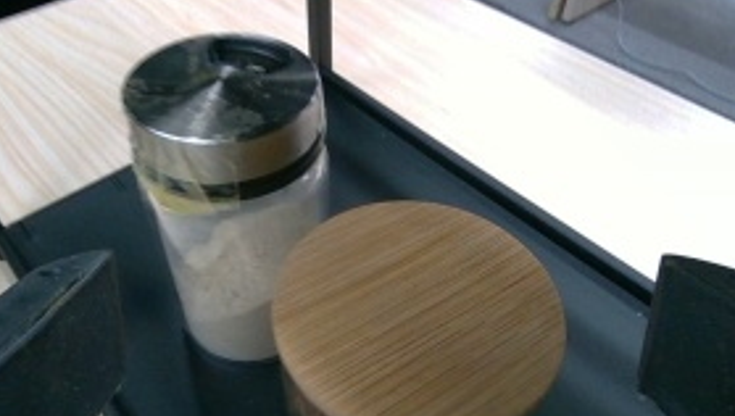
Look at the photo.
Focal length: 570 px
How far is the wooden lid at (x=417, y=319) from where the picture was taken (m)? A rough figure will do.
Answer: 0.18 m.
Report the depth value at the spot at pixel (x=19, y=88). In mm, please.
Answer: 458 mm.
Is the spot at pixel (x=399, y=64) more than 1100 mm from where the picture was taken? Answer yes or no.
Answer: No.
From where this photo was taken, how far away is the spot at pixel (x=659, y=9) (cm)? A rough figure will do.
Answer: 199 cm.
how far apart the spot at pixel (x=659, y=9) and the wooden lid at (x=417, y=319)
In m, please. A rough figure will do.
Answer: 2.15 m.
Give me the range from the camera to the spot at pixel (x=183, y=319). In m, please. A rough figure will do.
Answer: 0.30 m.
